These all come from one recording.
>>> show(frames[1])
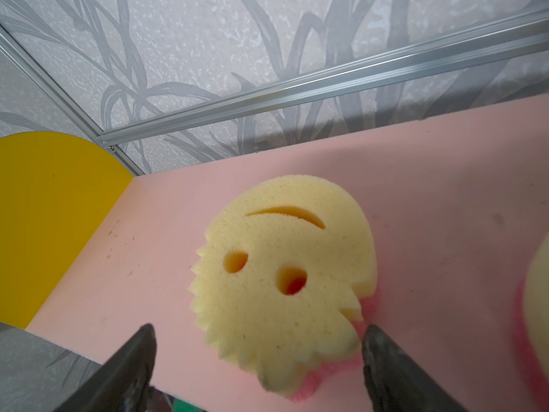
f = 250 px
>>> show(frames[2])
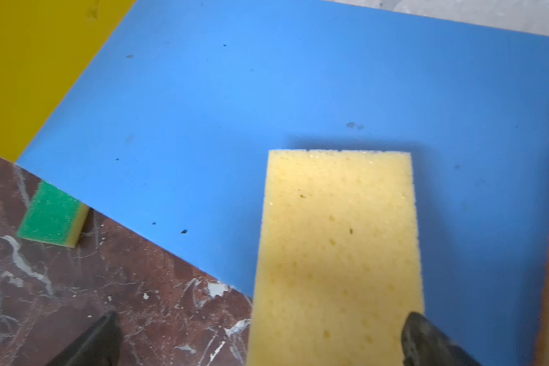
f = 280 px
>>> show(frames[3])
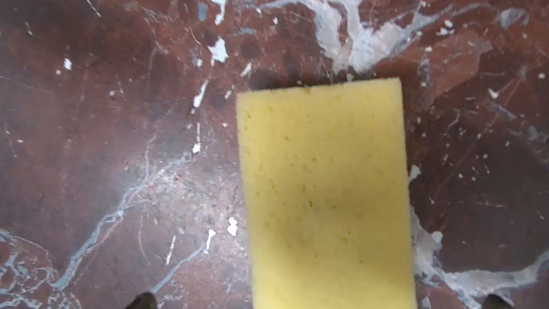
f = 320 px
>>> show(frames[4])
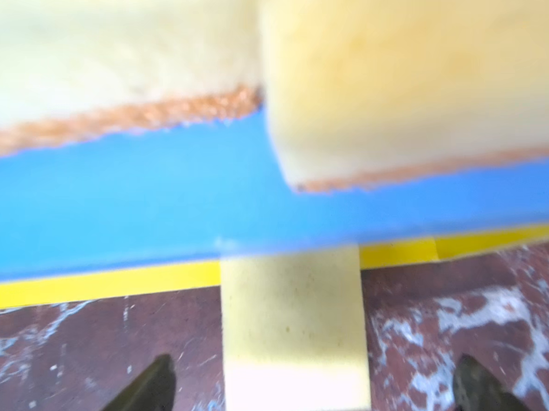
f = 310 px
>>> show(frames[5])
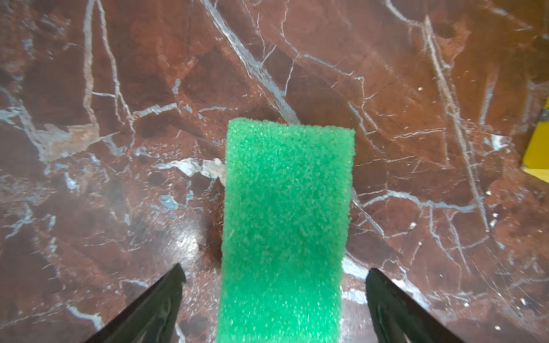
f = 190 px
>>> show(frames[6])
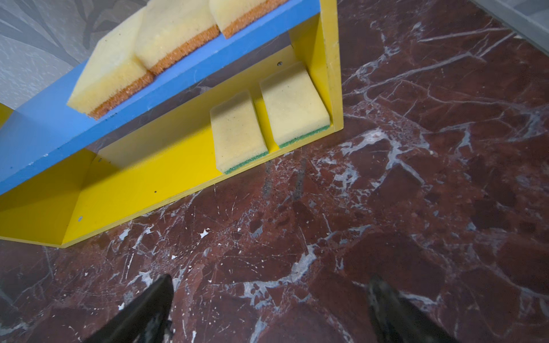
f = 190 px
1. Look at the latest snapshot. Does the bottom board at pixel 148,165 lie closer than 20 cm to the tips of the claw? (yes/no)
no
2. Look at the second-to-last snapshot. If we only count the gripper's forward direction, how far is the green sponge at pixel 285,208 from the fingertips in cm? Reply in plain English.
I'd say 2.0 cm.
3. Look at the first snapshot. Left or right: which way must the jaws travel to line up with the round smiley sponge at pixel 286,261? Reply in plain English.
Right.
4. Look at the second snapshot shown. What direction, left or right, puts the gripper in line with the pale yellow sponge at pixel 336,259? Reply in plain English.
Right, I think.
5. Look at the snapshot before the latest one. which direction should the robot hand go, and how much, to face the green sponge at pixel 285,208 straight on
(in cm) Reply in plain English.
I'd say 0.7 cm right and 2.7 cm up.
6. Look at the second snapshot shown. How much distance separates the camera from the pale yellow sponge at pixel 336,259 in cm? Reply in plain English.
The depth is 12.1 cm.
